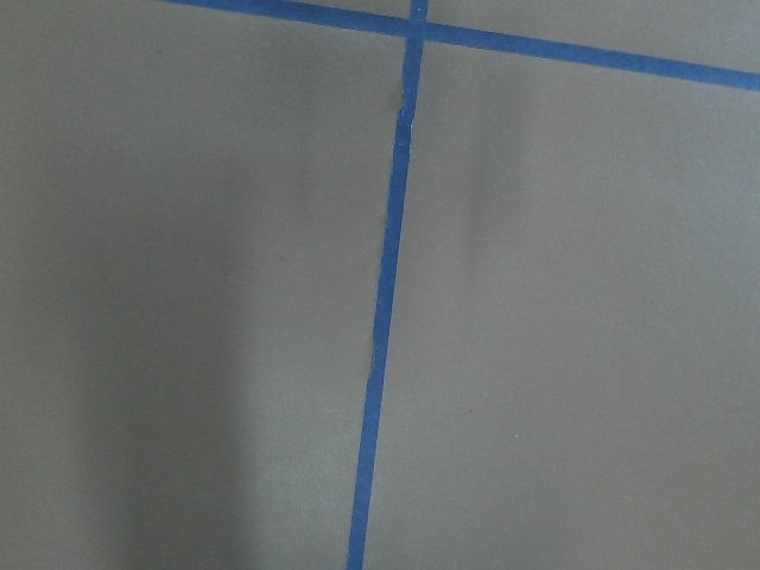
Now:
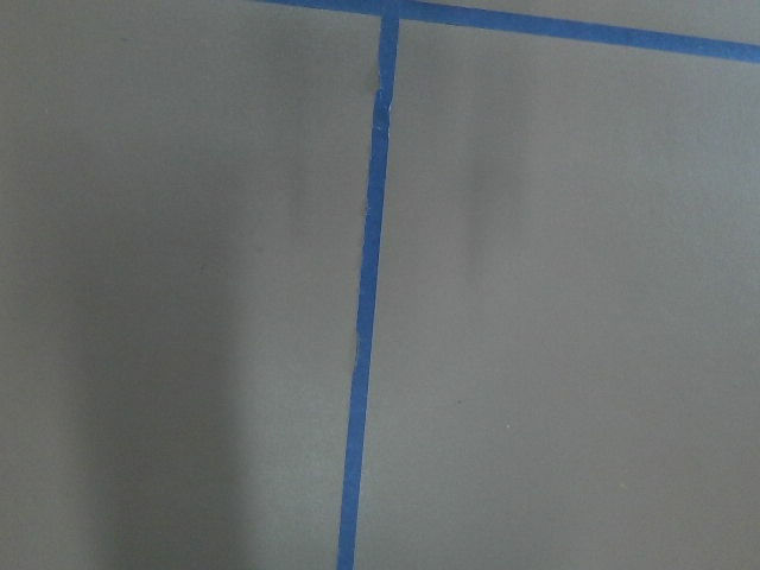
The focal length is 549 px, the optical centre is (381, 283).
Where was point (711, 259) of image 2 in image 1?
[717, 279]
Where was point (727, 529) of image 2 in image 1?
[726, 541]
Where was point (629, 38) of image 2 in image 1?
[643, 65]
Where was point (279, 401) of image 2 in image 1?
[296, 406]
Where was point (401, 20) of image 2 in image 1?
[426, 42]
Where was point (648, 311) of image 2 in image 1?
[655, 328]
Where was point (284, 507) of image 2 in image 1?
[297, 509]
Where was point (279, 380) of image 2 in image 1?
[296, 385]
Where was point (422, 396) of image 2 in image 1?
[434, 404]
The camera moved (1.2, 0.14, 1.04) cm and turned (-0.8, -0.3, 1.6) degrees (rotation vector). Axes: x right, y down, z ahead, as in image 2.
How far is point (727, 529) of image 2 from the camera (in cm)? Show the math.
In image 1: (726, 541)
Lens distortion: small
Corrected for the turn = (726, 541) rotated by (0.8, 0.3, -1.6) degrees = (735, 523)
Shift in x = 735 - 727 = 8 px, too small to triangulate
Estimated depth ≈ 35.9 cm
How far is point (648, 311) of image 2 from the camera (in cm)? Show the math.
In image 1: (655, 328)
Lens distortion: small
Corrected for the turn = (655, 328) rotated by (0.8, 0.3, -1.6) degrees = (659, 313)
Shift in x = 659 - 648 = 11 px
Pixels from centre = 659 - 381 = 278 px
Depth = (focal length * move right - pixels from centre * move ahead) / shift = (549 * 1.2 - 278 * 1.04) / 11 = (658.8 - 289.12) / 11 = 369.68 / 11 = 33.6 cm
